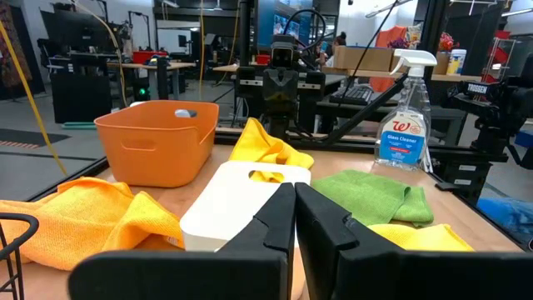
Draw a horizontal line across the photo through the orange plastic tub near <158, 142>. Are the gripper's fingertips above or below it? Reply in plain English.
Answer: The gripper's fingertips appear below the orange plastic tub near <158, 142> in the photo.
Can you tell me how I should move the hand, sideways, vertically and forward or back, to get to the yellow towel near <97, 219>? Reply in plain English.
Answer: To get to the yellow towel near <97, 219>: 240 mm to the left, 150 mm down and 208 mm forward.
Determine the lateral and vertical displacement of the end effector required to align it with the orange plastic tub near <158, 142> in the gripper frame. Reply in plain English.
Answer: To center the orange plastic tub near <158, 142> on the tool axis, the gripper moves 197 mm to the left and 84 mm down.
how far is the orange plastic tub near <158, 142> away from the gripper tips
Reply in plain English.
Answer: The gap is 398 mm.
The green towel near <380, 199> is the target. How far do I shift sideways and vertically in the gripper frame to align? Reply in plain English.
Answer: The in-plane displacement from the gripper axis to the green towel near <380, 199> amounts to 182 mm to the right and 180 mm down.
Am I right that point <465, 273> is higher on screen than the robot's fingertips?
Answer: No.
